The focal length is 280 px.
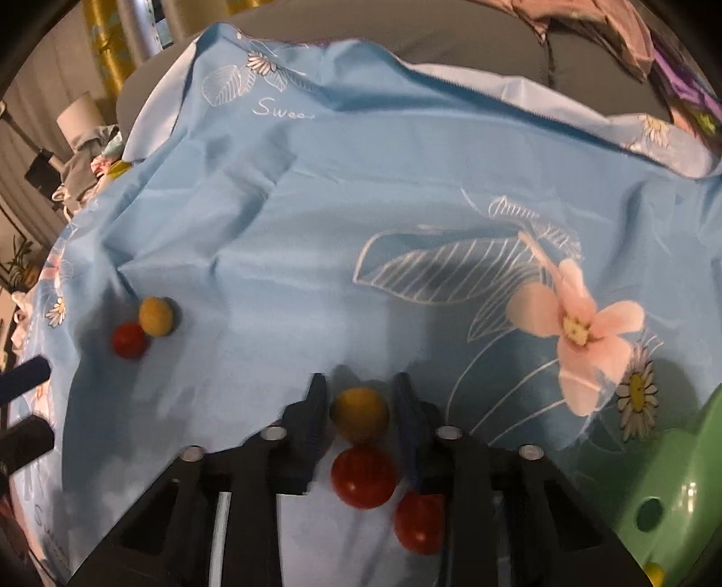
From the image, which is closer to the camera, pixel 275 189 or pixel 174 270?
pixel 174 270

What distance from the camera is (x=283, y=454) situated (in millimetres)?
73

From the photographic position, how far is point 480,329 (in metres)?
0.126

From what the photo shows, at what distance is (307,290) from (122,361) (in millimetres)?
162

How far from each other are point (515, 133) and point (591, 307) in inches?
9.36

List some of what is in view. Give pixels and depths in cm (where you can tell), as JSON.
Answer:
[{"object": "green bowl", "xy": [677, 488]}, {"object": "yellow cherry tomato", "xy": [360, 413], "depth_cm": 10.9}]

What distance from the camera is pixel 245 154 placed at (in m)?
0.214

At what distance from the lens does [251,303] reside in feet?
0.503

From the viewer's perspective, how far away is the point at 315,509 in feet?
0.352

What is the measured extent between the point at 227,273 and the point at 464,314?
0.132m

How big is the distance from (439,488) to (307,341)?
0.333ft

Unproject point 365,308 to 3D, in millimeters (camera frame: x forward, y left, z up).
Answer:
(143, -3, 0)

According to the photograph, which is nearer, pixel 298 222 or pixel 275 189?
pixel 298 222

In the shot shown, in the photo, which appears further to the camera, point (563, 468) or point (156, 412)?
point (156, 412)

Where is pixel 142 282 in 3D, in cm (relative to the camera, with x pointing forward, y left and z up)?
(16.1, 16.2, 1.9)

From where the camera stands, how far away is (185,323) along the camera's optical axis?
163mm

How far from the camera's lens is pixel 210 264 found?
5.75 inches

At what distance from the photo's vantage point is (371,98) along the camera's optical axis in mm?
277
